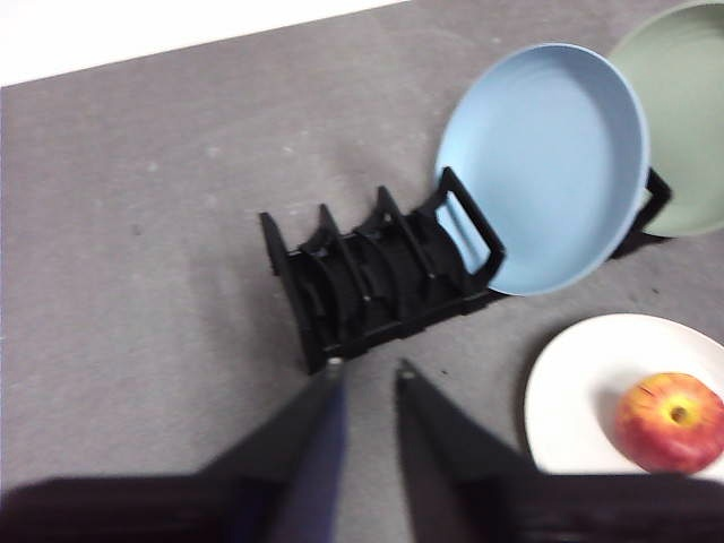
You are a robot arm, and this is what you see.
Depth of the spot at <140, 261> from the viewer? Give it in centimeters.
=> 49.7
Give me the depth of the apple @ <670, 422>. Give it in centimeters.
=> 35.2
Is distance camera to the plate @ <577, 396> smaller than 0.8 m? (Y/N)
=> Y
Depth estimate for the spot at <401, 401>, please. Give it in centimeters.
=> 11.1
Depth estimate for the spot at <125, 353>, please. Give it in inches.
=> 17.5
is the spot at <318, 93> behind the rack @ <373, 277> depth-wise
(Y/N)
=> Y
